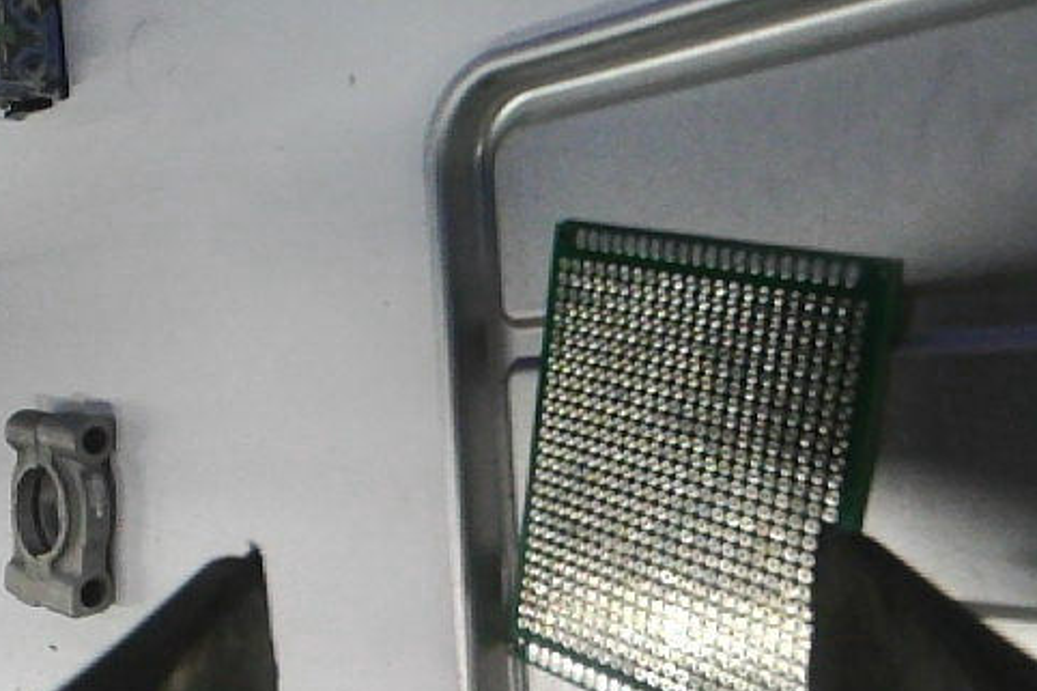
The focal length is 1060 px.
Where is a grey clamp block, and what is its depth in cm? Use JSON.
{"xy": [63, 476], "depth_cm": 28.1}
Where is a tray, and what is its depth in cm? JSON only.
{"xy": [967, 95], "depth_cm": 14.4}
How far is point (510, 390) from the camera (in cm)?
19.5
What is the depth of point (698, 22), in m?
0.164
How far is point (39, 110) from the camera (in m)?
0.301
